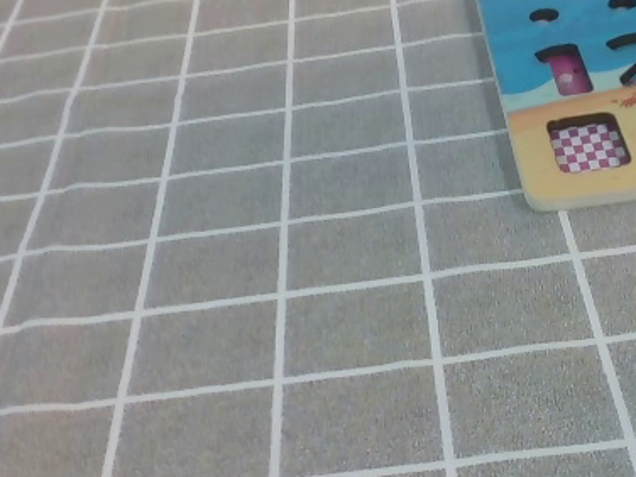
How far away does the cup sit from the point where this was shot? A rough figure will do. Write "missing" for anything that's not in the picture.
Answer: missing
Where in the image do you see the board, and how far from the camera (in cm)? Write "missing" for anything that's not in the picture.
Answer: (543,190), 33 centimetres
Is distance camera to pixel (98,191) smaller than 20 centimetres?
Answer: No
